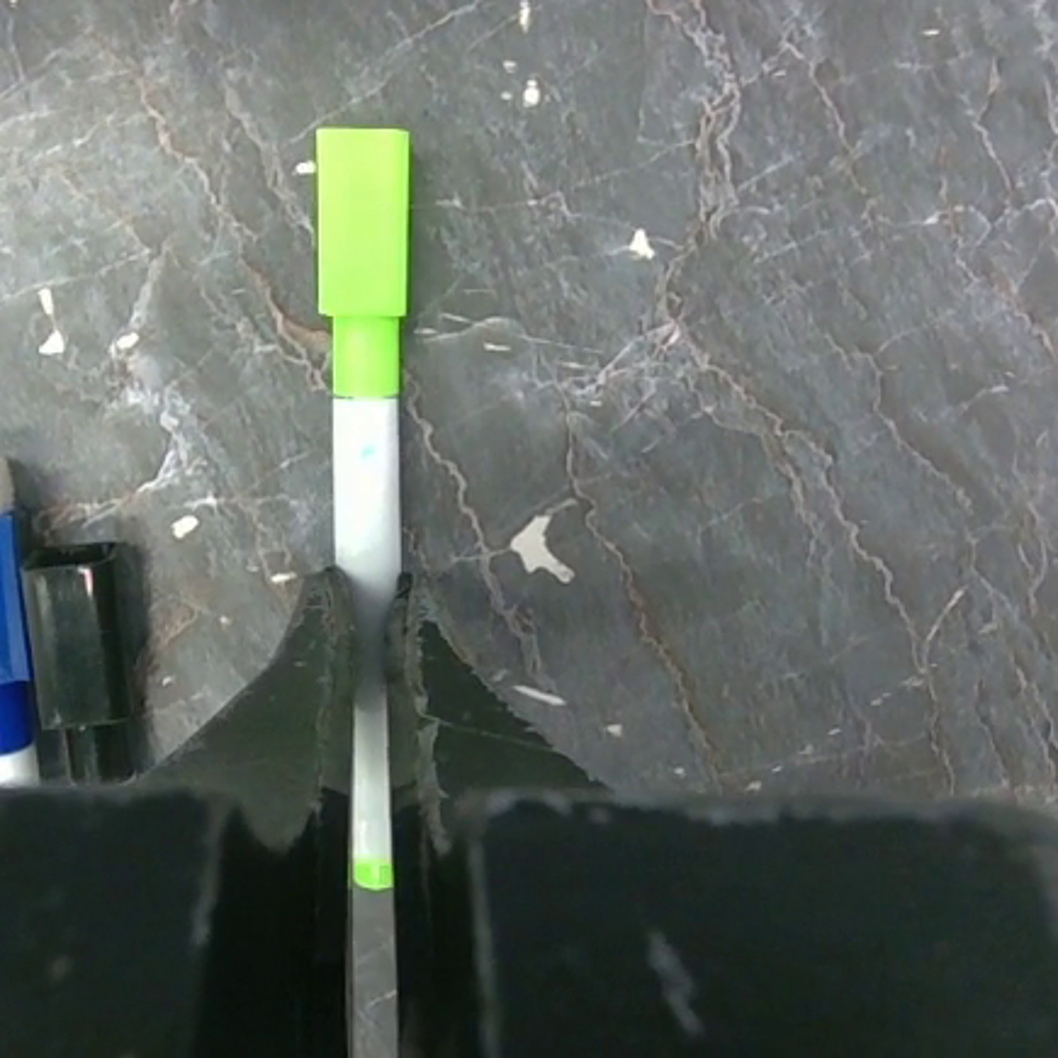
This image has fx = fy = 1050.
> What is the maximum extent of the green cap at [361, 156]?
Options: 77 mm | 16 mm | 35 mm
35 mm
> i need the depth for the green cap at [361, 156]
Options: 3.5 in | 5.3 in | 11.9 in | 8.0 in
5.3 in
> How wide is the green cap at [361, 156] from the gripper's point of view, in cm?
1.1 cm
